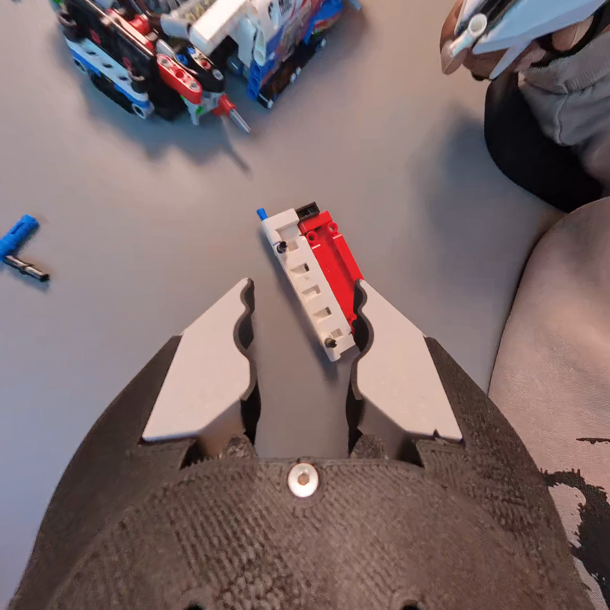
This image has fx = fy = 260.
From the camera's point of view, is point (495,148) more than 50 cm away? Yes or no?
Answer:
No
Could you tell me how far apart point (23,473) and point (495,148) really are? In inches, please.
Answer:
Around 16.6 in
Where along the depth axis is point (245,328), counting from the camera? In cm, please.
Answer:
Around 10.3 cm
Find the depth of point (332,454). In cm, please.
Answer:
Around 16.4 cm
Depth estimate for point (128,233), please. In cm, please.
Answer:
Around 13.8 cm
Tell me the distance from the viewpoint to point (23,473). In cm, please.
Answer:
Around 11.1 cm
